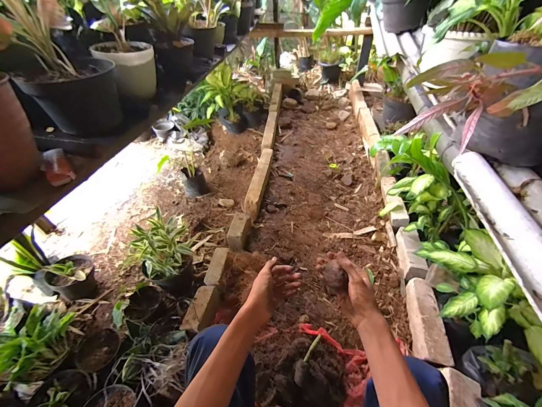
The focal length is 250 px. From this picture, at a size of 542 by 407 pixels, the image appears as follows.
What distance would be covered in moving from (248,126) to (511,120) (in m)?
1.98

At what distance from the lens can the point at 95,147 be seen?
58.7 cm

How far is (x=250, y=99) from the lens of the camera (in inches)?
86.50

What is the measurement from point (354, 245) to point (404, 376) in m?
0.91

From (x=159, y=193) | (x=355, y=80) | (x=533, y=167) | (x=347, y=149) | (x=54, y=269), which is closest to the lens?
(x=533, y=167)

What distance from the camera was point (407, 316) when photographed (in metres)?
0.97

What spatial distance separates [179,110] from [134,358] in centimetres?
189.1

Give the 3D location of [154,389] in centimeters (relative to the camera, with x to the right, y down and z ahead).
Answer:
(-35.3, 56.6, 75.0)

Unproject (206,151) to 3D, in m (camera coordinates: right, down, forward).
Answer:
(-0.517, -0.413, 1.966)

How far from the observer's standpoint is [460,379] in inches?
28.28

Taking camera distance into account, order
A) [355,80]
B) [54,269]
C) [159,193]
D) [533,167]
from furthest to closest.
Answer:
[355,80] > [159,193] > [54,269] > [533,167]

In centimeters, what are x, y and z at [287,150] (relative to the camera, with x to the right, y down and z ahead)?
(12.9, -42.3, 195.6)

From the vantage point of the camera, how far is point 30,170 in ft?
1.76

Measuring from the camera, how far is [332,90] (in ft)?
8.35

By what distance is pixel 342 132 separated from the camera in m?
2.08

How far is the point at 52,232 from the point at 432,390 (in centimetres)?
178.3

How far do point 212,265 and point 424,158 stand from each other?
91.4 centimetres

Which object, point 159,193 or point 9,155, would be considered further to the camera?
point 159,193

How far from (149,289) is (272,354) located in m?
0.55

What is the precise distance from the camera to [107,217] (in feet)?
4.82

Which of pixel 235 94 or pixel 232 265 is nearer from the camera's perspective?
pixel 232 265

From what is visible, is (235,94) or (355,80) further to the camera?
(355,80)

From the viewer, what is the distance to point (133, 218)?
1466mm
